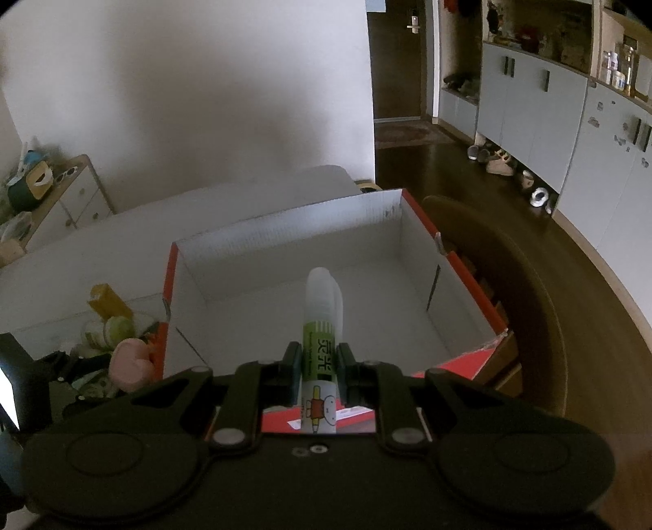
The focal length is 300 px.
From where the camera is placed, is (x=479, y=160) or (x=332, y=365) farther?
(x=479, y=160)

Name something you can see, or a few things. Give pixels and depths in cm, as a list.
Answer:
- glue stick (320,358): 13.2 cm
- open cardboard box (390,260): 39.9 cm
- wooden chair (530,294): 31.0 cm

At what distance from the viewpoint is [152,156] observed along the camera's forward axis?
43.10 inches

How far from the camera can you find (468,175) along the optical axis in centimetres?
194.5

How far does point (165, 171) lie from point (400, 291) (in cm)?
121.8

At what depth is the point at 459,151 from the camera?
2.206 m

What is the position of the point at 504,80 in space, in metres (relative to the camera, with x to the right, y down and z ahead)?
(1.294, -1.388, 1.486)

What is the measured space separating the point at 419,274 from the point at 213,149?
3.696ft

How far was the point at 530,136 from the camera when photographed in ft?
4.858

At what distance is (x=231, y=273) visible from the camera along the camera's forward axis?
36.7cm

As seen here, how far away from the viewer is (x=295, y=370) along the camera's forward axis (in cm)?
10.9

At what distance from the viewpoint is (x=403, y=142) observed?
234.7 cm

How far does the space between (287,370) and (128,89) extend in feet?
4.313

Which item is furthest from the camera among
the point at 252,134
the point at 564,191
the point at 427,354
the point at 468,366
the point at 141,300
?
the point at 564,191

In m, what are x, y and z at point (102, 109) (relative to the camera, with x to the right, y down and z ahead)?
(-0.897, -0.699, 0.865)

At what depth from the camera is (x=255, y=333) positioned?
13.74 inches

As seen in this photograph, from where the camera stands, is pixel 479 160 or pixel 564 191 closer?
pixel 564 191

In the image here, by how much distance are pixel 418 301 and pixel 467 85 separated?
266.1 centimetres
